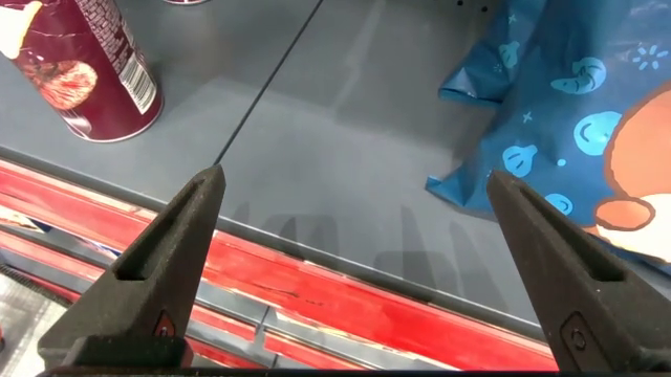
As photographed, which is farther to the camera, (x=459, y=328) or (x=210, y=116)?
(x=210, y=116)

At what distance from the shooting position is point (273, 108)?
0.28 metres

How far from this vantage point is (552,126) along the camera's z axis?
183 millimetres

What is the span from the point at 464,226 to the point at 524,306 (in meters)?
0.06

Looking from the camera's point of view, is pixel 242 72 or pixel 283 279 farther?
pixel 242 72

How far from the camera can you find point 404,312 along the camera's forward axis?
212 mm

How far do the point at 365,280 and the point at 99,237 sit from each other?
193 mm

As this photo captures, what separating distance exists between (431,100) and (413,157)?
6.8 centimetres

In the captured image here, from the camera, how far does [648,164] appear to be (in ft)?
0.59

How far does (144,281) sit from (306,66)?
0.28 metres

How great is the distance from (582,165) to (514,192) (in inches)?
4.38

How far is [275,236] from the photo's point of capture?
222 mm

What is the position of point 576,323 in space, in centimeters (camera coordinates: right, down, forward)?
(5.5, 3.1, 7.7)

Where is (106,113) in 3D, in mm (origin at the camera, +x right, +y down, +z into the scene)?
(-150, -49, 224)

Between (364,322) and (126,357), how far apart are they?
0.593 feet

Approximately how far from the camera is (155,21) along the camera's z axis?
0.34 m

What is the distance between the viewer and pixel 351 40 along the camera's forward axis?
33.9 cm

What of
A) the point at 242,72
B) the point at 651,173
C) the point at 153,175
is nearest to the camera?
the point at 651,173

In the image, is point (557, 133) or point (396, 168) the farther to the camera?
point (396, 168)

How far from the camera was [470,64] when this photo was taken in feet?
0.92

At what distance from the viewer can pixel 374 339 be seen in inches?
8.94

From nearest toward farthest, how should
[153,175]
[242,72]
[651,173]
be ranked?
[651,173] → [153,175] → [242,72]

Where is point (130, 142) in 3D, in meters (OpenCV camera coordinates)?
(-0.151, -0.034, 0.253)
